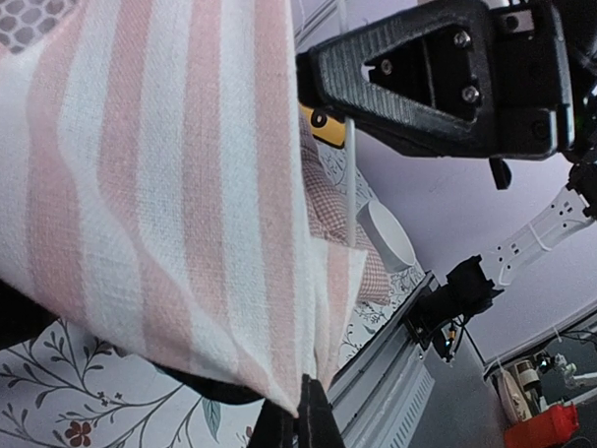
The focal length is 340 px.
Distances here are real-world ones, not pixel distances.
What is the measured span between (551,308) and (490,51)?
2.496ft

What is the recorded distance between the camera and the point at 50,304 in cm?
4.9

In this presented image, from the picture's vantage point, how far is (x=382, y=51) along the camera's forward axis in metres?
0.091

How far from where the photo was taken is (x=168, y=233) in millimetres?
63

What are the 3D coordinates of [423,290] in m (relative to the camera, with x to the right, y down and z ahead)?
(0.246, 0.132, 0.623)

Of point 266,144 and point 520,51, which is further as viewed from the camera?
point 520,51

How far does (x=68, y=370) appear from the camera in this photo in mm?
149

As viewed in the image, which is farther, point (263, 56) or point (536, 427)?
point (536, 427)

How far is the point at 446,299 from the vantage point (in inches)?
20.71

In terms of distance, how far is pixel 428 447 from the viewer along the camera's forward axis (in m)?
0.346

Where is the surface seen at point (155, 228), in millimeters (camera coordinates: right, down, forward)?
(-28, 1, 62)

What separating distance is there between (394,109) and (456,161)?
700 mm

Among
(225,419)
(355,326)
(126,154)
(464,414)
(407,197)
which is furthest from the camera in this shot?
(407,197)

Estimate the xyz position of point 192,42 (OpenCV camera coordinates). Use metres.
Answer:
(-0.024, -0.042, 0.067)

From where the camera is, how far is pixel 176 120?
6.5 cm

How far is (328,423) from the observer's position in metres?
0.069

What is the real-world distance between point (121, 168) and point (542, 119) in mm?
134

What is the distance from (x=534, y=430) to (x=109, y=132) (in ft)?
2.792

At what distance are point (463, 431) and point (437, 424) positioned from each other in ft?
0.340

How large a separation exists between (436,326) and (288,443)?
0.546 meters

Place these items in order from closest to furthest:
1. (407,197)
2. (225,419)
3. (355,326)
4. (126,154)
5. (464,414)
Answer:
(126,154) < (225,419) < (355,326) < (464,414) < (407,197)

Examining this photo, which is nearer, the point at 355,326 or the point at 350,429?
the point at 350,429

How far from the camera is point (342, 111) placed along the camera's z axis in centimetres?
9.3
